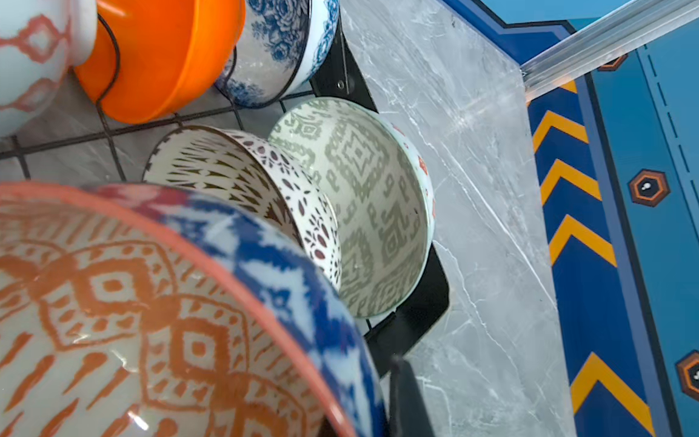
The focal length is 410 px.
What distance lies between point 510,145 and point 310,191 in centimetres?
41.9

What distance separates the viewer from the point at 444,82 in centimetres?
44.8

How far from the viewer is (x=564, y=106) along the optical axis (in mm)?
598

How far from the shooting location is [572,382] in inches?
20.54

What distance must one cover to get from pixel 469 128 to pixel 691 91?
287 millimetres

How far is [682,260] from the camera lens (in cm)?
44.6

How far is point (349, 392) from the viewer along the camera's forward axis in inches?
2.71

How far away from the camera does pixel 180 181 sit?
0.697 feet

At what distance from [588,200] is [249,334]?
550 mm

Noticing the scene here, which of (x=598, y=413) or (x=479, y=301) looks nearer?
(x=479, y=301)

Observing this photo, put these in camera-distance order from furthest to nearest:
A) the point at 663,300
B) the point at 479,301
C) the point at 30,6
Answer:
the point at 663,300, the point at 479,301, the point at 30,6

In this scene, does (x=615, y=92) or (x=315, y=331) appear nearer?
(x=315, y=331)

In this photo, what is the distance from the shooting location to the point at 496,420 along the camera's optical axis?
37.3 centimetres

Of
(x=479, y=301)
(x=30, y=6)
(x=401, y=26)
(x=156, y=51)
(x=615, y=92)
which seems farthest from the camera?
(x=615, y=92)

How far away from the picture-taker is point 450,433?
0.338 m

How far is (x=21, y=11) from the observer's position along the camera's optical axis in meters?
0.126

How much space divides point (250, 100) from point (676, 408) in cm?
50.5

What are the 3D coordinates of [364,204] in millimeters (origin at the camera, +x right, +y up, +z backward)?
(11, 10, -274)

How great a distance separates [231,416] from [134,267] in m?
0.051

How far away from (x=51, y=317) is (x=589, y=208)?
586 millimetres

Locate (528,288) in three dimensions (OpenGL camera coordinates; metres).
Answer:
(0.197, -0.070, -0.453)

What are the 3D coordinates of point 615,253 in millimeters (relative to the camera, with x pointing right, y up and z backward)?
(334, -40, -504)

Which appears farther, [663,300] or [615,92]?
[615,92]
